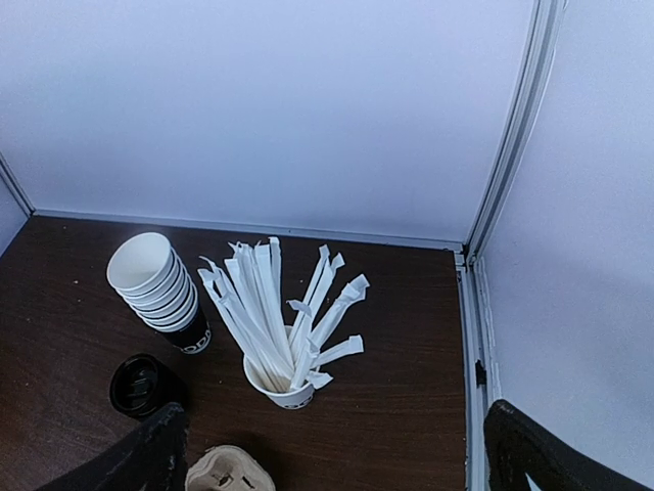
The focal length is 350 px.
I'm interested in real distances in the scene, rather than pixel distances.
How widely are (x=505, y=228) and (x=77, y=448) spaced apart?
2.525 feet

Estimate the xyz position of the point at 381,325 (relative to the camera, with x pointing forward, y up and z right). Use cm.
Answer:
(52.3, -12.8, 7.6)

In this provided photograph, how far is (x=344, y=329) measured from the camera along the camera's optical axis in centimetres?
52.1

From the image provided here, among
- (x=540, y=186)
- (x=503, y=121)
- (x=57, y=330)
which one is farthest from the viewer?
(x=57, y=330)

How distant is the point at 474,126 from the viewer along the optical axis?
1.541 ft

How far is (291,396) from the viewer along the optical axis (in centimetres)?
35.6

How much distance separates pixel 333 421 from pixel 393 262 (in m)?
0.295

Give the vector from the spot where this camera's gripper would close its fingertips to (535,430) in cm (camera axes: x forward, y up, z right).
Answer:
(-2.3, 0.7, 5.0)

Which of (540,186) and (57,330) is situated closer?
(540,186)

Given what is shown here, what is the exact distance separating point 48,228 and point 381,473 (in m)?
0.924

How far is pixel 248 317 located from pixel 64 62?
0.590 m

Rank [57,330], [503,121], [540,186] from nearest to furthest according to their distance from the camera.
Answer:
1. [540,186]
2. [503,121]
3. [57,330]

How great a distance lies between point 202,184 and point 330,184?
9.75 inches

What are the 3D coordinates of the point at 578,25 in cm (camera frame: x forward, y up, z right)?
(26.7, 24.5, 27.8)

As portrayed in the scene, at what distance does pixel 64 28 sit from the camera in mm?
396

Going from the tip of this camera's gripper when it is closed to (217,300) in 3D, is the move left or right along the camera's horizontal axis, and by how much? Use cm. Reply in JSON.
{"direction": "left", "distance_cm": 11.2}

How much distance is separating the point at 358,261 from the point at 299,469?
1.169 feet

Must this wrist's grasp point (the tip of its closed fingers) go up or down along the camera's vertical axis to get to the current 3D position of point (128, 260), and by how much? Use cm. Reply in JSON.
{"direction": "up", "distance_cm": 3.3}

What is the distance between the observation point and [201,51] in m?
0.437

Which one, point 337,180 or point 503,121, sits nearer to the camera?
point 503,121

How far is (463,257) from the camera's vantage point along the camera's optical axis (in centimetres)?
62.7

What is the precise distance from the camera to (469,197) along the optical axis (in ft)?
1.859

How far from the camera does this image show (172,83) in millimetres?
477

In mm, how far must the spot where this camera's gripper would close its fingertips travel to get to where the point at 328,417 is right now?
381

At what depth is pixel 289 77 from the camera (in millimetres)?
459

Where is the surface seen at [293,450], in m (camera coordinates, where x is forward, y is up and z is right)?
(0.396, -0.271, -0.050)

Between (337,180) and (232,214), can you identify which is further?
(232,214)
